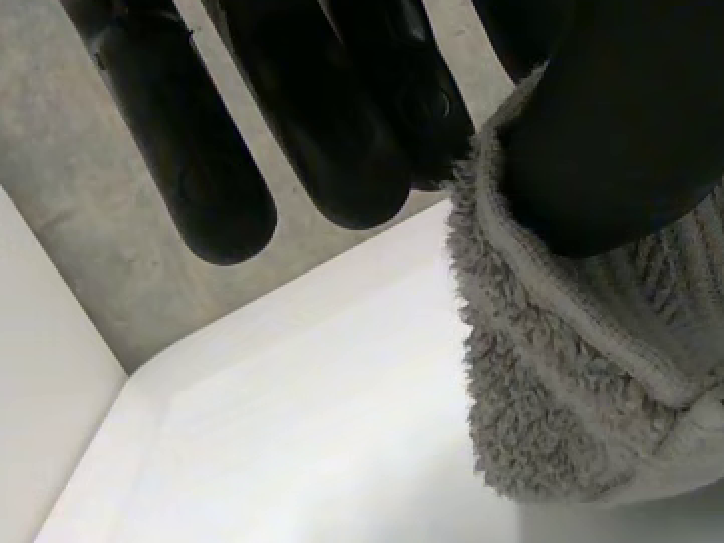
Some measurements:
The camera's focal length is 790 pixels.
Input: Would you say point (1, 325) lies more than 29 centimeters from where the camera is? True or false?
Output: true
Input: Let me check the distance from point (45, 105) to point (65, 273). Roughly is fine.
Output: 14 centimeters
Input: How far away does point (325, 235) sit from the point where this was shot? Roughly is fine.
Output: 69 centimeters
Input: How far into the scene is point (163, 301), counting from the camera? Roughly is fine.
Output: 70 centimeters
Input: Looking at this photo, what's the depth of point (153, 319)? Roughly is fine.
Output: 70 centimeters
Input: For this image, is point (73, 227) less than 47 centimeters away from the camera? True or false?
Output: false
